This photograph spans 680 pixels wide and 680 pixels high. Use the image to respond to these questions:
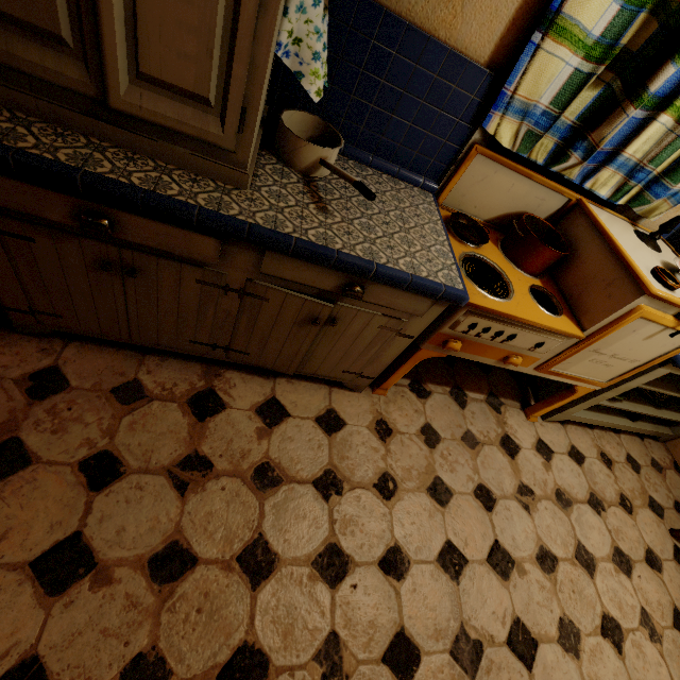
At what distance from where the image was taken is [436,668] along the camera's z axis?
1.22 m

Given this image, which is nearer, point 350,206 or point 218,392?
point 350,206

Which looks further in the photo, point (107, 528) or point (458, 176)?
point (458, 176)

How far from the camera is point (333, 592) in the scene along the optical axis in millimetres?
1227

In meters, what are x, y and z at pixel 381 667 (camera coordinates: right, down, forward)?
(0.14, 1.12, 1.16)

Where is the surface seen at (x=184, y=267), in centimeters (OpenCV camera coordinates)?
(-48, -22, 105)

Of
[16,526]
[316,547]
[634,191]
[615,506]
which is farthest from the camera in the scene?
[615,506]

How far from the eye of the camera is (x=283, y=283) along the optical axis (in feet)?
3.67

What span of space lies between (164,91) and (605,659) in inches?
103

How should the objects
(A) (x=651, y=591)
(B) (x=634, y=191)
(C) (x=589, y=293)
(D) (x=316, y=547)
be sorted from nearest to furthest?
(D) (x=316, y=547) → (C) (x=589, y=293) → (B) (x=634, y=191) → (A) (x=651, y=591)

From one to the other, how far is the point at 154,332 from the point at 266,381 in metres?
0.52

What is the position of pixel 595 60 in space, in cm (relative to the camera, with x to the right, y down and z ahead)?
(86, -94, 114)

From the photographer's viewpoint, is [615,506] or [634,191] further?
[615,506]

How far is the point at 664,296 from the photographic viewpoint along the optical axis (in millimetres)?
1229

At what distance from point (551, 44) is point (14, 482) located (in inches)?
86.1

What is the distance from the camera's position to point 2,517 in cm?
100

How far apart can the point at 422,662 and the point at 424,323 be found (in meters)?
1.22

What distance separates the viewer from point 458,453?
5.90 feet

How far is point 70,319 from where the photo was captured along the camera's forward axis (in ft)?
4.03

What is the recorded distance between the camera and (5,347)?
1251mm

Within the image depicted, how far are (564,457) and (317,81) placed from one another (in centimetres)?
236

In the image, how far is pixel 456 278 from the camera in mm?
1190

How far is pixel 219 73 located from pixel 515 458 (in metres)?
2.15
